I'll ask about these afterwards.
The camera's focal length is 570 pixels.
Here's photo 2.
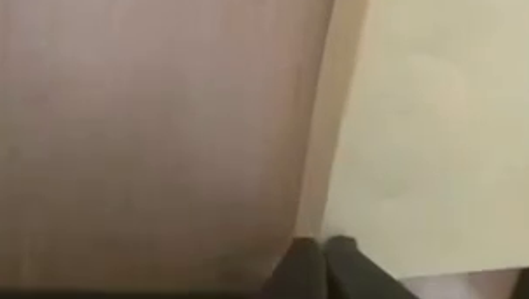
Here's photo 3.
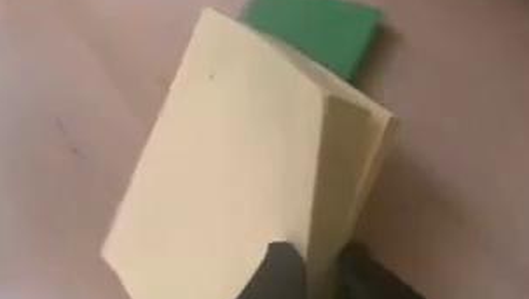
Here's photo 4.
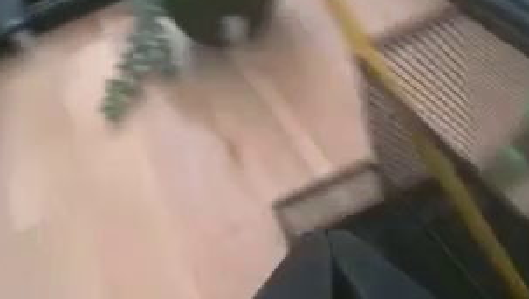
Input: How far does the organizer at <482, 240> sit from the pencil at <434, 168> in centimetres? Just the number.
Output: 3.5
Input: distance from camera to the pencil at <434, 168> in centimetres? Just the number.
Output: 22.1
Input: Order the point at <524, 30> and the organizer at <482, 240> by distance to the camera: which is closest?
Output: organizer at <482, 240>
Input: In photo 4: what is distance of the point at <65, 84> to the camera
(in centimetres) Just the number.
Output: 46.0
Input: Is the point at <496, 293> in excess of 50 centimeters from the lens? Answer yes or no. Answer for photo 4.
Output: no
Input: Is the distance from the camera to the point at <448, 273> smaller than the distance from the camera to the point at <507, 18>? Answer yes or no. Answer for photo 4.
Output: yes
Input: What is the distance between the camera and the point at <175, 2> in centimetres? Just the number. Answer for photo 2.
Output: 9.1
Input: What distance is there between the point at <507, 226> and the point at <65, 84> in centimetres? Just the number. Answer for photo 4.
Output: 35.6
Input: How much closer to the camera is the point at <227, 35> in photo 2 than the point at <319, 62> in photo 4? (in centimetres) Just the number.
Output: 30.2
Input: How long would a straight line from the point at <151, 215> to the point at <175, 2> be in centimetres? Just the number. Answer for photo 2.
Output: 3.5
